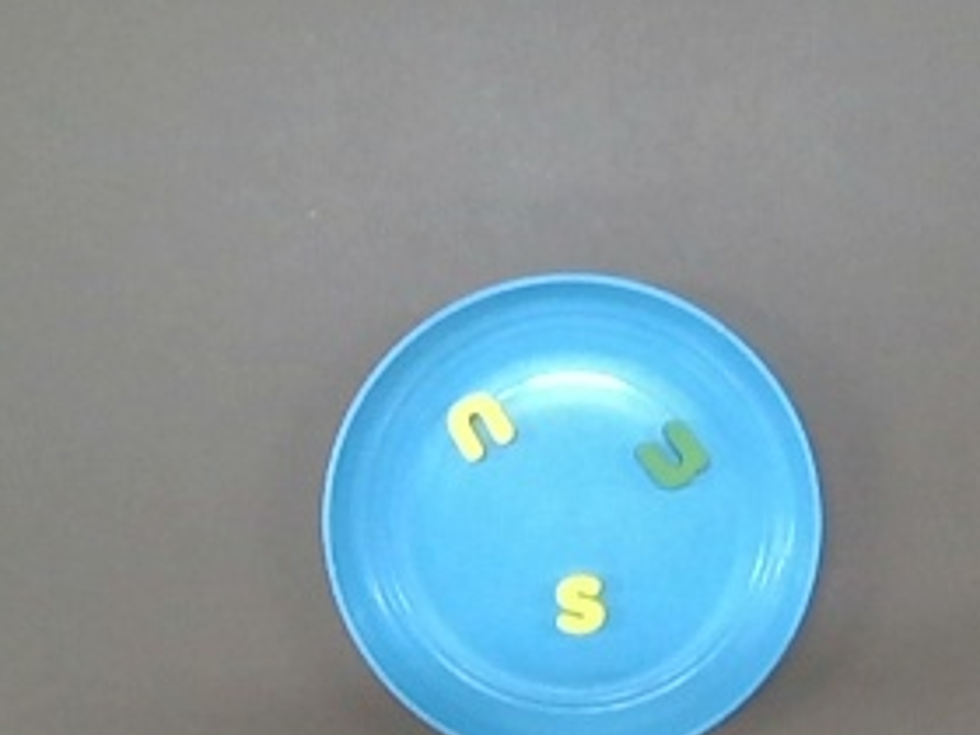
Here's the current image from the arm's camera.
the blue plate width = 197 millimetres.
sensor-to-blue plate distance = 558 millimetres.
